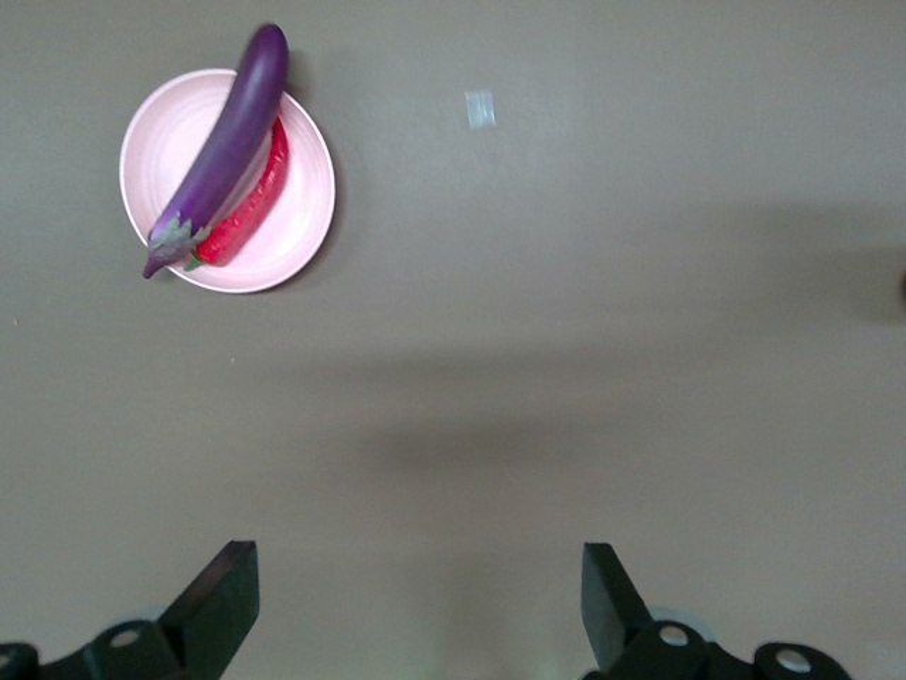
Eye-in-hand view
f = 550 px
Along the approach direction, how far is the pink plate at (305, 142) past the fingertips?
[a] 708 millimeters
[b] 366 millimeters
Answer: [b] 366 millimeters
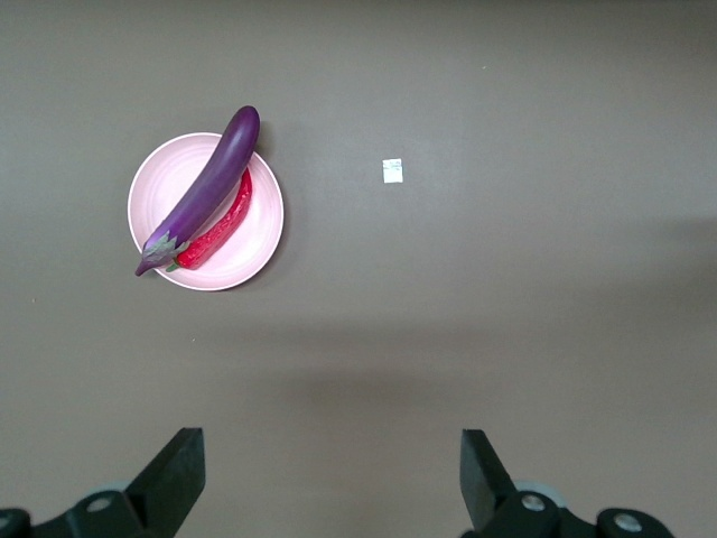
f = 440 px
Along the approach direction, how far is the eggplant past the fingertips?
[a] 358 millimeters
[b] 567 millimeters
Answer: [a] 358 millimeters
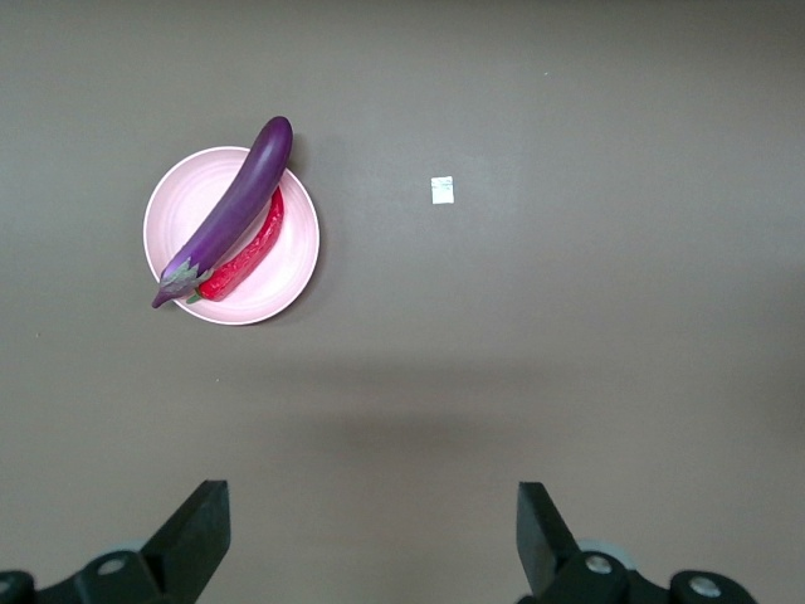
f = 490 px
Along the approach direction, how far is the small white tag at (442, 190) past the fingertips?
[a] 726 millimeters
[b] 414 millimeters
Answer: [b] 414 millimeters
